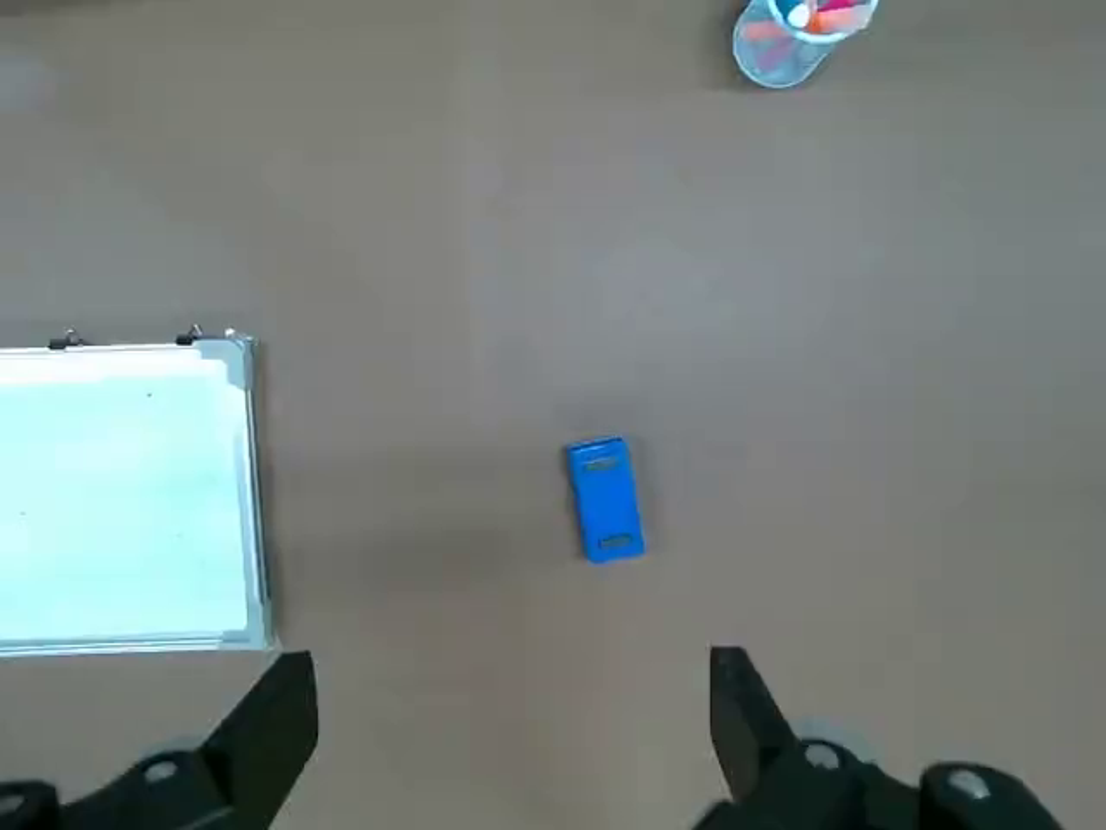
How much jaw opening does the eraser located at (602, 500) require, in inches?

About 2 inches

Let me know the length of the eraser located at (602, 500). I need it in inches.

About 4 inches

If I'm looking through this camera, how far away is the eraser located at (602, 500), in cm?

About 60 centimetres

